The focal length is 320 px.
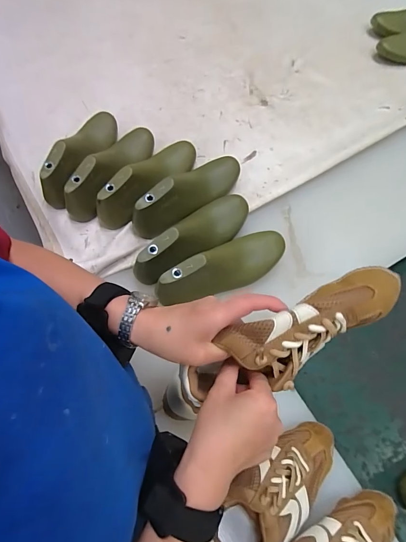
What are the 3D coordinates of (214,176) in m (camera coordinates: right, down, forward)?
(0.018, -0.183, 0.645)

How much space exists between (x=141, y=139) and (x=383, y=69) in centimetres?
64.3

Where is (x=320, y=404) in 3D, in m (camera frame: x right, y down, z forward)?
(0.188, 0.217, 0.528)

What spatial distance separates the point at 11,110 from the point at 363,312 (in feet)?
2.68

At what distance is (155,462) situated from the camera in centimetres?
29.1

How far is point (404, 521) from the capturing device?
49.4 cm

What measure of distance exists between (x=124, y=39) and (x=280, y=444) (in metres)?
0.95

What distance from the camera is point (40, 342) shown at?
0.648 feet

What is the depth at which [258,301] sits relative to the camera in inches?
11.81

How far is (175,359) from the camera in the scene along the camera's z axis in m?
0.30

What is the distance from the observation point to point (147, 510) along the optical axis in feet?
0.79

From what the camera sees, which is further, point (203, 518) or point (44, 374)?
point (203, 518)

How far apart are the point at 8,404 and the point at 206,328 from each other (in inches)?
6.71

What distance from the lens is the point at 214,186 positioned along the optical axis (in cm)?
64.3

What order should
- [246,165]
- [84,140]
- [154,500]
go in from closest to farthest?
[154,500]
[84,140]
[246,165]

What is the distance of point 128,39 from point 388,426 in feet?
3.32

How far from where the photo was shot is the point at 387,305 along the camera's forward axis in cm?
31.6

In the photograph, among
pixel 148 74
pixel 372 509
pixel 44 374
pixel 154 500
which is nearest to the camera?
pixel 44 374

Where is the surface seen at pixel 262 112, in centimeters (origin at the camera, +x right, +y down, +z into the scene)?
(13.2, -36.3, 77.3)

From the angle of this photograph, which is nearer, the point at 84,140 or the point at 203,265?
the point at 203,265

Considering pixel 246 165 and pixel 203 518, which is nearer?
pixel 203 518

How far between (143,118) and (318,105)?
417 millimetres

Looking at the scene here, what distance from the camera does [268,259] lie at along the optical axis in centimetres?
58.8
